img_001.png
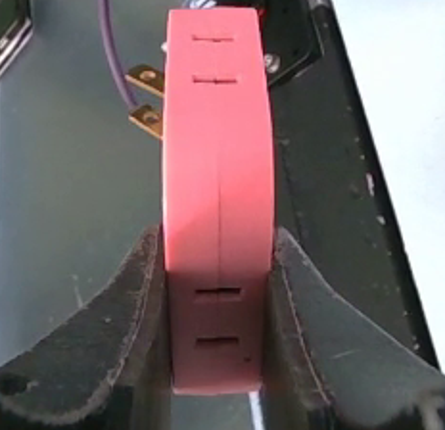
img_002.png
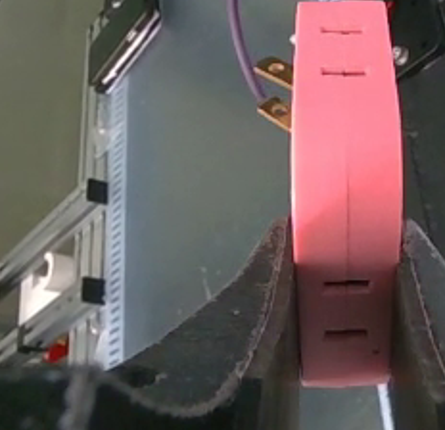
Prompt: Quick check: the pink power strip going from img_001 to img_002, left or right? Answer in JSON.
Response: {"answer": "right"}

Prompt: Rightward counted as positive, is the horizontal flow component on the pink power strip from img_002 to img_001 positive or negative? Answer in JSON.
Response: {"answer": "negative"}

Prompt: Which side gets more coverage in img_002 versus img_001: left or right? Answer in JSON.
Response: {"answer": "left"}

